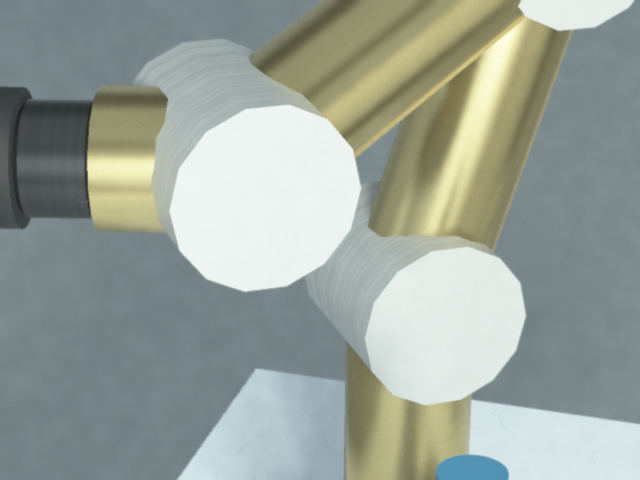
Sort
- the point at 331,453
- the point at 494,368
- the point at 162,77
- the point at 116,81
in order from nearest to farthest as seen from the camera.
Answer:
the point at 162,77, the point at 494,368, the point at 331,453, the point at 116,81

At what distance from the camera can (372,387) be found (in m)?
1.291

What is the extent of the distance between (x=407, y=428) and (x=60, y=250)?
2.887 metres

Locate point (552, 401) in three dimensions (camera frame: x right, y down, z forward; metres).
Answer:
(0.385, 0.267, 3.584)

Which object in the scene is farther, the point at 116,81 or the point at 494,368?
the point at 116,81

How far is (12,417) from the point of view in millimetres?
3515

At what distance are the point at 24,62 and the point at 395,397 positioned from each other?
394.5cm

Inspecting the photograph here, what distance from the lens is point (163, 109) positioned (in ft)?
3.622

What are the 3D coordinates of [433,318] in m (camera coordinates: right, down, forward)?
(0.065, 0.045, 1.247)

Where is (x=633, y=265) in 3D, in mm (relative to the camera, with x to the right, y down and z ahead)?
(592, 48, 4089)

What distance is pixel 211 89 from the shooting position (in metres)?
1.093

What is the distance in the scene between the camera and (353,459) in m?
1.325

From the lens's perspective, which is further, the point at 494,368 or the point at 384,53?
the point at 494,368

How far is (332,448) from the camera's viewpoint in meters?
1.522

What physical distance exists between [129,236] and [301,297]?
0.431m

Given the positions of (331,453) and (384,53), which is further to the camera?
(331,453)

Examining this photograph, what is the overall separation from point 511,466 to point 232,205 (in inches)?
19.33

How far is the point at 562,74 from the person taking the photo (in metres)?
5.084

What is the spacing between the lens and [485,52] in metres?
1.218

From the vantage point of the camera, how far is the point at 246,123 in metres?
1.063

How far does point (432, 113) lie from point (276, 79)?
152mm

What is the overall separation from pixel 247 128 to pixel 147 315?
2825 millimetres

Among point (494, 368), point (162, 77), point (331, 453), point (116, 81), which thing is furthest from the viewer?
point (116, 81)
